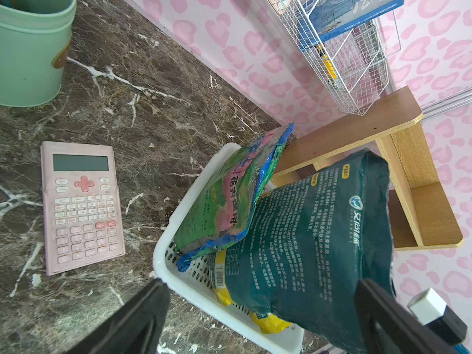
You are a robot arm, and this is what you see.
**Was the camera aimed too far left to have the pink calculator centred?**
no

**Would you agree or disagree that, from the camera's view, the pink calculator is not on the gripper's right?**
agree

